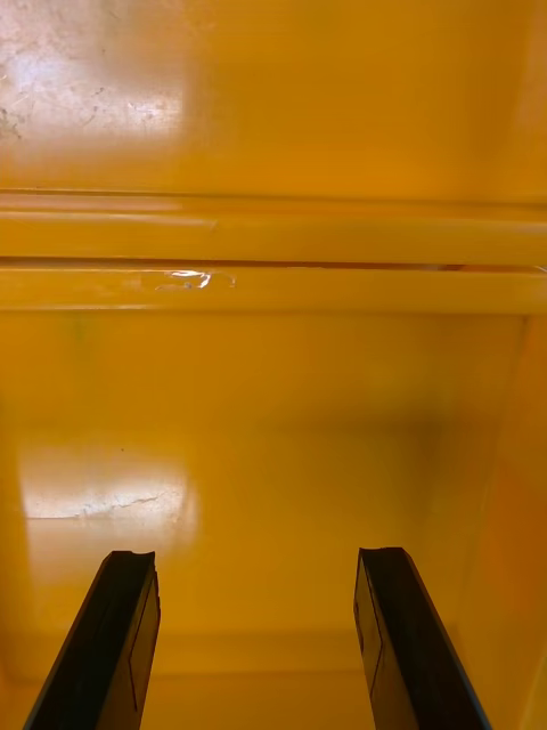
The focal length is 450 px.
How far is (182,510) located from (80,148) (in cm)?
19.3

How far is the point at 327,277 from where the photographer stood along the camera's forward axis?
150mm

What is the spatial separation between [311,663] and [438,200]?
0.993 ft

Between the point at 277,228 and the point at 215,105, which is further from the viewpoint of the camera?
the point at 215,105

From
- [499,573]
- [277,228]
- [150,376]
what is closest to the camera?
[277,228]

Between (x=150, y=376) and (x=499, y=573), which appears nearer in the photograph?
(x=150, y=376)

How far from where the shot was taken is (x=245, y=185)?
0.200 m

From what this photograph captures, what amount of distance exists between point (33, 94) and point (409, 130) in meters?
0.161

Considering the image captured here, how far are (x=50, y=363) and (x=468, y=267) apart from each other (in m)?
0.195

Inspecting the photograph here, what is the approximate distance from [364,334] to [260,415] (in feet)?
0.225

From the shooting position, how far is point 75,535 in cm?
26.2

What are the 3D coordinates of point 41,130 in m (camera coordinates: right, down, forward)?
(-0.095, -0.096, 0.190)

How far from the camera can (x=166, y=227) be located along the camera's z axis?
142 mm

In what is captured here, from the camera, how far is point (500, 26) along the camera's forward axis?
182 mm

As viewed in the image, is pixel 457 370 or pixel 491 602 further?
pixel 491 602

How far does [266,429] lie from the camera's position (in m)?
0.242

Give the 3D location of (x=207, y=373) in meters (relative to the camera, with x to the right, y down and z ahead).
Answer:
(-0.028, 0.010, 0.230)

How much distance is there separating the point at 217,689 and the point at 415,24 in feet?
1.288

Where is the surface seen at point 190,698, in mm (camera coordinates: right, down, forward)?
(-48, 231, 296)

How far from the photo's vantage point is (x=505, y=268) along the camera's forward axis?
15.1cm

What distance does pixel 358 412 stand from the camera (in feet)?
0.788

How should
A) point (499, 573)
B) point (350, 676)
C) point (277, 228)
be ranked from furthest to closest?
point (350, 676) → point (499, 573) → point (277, 228)

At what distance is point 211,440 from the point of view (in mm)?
243
